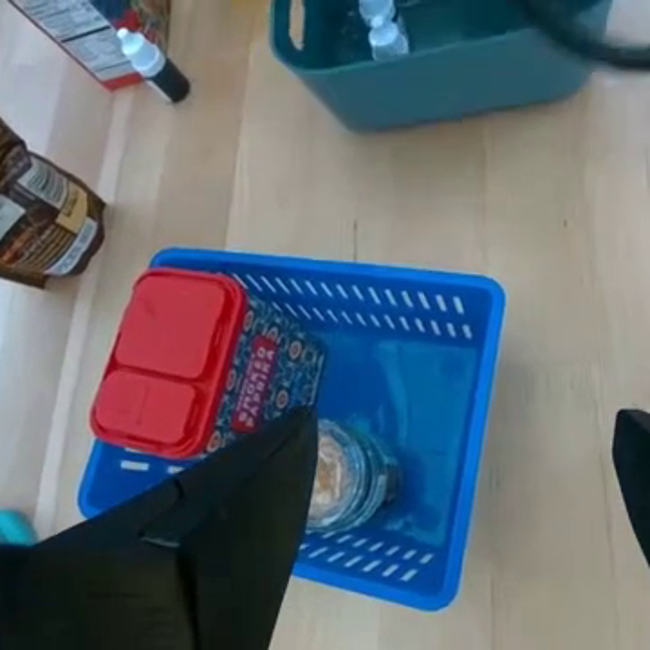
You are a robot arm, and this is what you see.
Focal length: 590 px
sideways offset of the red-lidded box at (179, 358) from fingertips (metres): 0.090 left
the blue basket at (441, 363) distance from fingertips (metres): 0.154
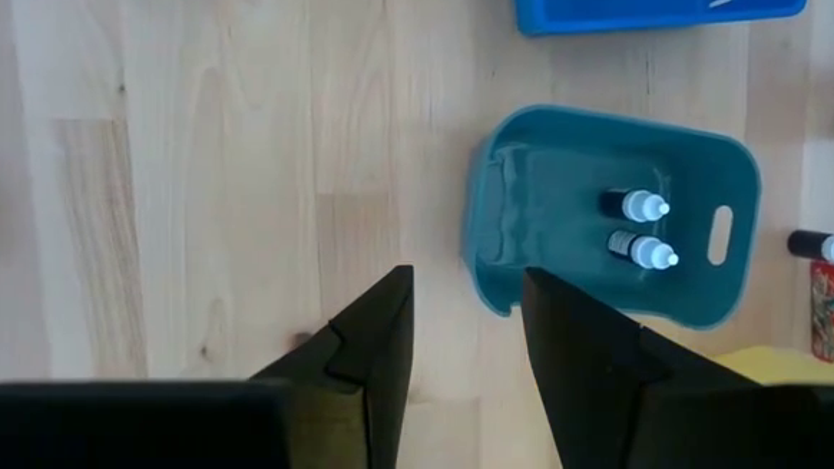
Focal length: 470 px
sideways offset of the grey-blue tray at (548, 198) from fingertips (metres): 0.062 right
